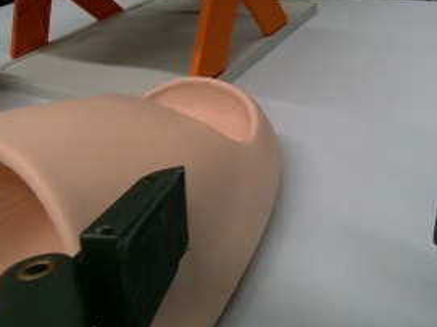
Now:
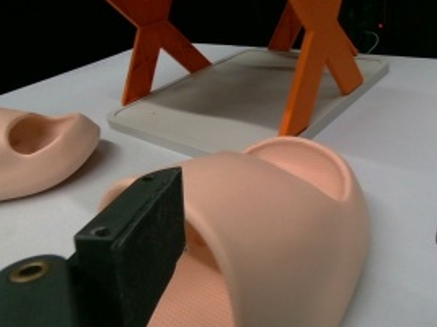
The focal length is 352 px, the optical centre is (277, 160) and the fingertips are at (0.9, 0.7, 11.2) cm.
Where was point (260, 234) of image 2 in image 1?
[123, 181]
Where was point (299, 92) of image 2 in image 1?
[208, 30]
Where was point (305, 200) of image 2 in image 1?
[197, 142]
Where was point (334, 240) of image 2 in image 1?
[232, 185]
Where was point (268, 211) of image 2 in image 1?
[140, 155]
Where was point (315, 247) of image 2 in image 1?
[204, 193]
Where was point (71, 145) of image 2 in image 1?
out of view
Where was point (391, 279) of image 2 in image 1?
[305, 225]
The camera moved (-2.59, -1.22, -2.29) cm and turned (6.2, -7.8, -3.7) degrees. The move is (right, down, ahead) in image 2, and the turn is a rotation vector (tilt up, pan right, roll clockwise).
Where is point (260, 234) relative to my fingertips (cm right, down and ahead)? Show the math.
In image 1: (123, 181)
Lens distortion: small
Without the rotation = (123, 181) rotated by (-6.2, 7.8, 3.7) degrees = (174, 210)
Disparity in x = 174 - 260 = -86 px
Pixels from centre = 174 - 277 = -103 px
Depth = (focal length × move right - pixels from centre × move ahead) / disparity = (352 × (-2.59) - (-103) × (-2.29)) / (-86) = (-911.68 - 235.87) / (-86) = -1147.55 / (-86) = 13.3 cm
Right of the camera = (x - centre x) × depth / focal length = (260 - 277) × 13.3 / 352 = -0.6 cm
Down from the camera = (y - centre y) × depth / focal length = (234 - 160) × 13.3 / 352 = 2.8 cm
Offset = (right, down, depth) - fingertips = (-0.6, 2.8, 13.3) - (0.9, 0.7, 11.2) = (-1.5, 2.1, 2.1) cm
Between the fingers? no
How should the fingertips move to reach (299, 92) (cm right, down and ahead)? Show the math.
In image 1: (208, 30)
Lens distortion: small
Without the rotation = (208, 30) rotated by (-6.2, 7.8, 3.7) degrees = (265, 71)
Disparity in x = 265 - 299 = -34 px
Pixels from centre = 265 - 277 = -12 px
Depth = (focal length × move right - pixels from centre × move ahead) / disparity = (352 × (-2.59) - (-12) × (-2.29)) / (-34) = (-911.68 - 27.48) / (-34) = -939.16 / (-34) = 27.6 cm
Right of the camera = (x - centre x) × depth / focal length = (299 - 277) × 27.6 / 352 = 1.7 cm
Down from the camera = (y - centre y) × depth / focal length = (92 - 160) × 27.6 / 352 = -5.3 cm
Offset = (right, down, depth) - fingertips = (1.7, -5.3, 27.6) - (0.9, 0.7, 11.2) = (0.8, -6.0, 16.4) cm
Between the fingers? no
